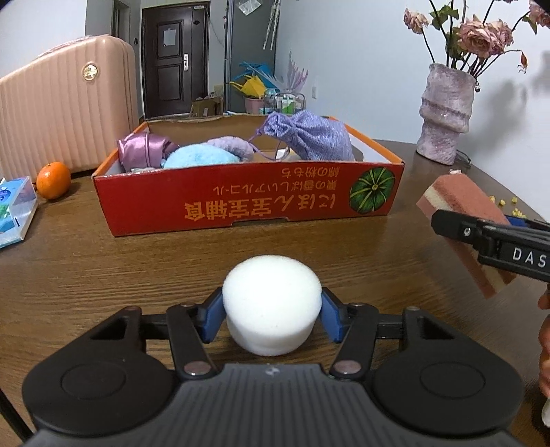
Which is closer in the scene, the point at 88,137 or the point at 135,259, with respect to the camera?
the point at 135,259

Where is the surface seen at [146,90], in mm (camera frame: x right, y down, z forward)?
(-2222, -2425, 3608)

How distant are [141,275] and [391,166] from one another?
270 mm

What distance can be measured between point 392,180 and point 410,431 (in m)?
0.270

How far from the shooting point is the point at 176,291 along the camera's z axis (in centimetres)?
19.0

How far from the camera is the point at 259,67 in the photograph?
213.2cm

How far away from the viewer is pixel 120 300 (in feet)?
0.575

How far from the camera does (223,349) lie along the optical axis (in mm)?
153

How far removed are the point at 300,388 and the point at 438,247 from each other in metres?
0.273

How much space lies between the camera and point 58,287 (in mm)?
172

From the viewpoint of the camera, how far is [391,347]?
0.155 metres

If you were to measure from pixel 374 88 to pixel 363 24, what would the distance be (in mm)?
383

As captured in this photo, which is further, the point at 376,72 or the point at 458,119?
the point at 376,72

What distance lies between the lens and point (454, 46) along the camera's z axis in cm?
32.8

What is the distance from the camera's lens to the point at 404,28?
702 mm

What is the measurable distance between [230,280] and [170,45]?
4741 millimetres

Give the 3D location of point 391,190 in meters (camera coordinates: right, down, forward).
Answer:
(0.135, -0.046, 0.273)

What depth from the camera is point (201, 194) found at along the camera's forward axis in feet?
0.747

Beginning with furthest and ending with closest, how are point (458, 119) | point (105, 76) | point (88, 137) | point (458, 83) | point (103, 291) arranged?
point (458, 119) > point (458, 83) > point (88, 137) > point (105, 76) > point (103, 291)

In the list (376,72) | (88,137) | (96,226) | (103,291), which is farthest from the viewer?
(376,72)

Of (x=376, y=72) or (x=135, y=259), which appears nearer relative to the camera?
(x=135, y=259)

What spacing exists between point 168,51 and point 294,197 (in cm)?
463.4

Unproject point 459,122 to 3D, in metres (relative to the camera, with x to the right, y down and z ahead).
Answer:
(0.421, -0.245, 0.433)
